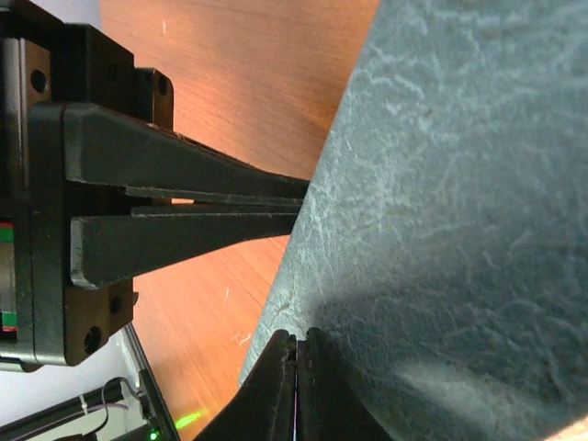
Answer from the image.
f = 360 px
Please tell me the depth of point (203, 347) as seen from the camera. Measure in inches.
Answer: approx. 11.2 in
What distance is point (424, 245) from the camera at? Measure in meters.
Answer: approx. 0.064 m
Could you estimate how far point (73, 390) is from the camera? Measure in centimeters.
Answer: approx. 69.5 cm
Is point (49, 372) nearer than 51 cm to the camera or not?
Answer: nope
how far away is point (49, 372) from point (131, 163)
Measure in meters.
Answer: approx. 0.759 m
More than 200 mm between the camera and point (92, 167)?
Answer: nope
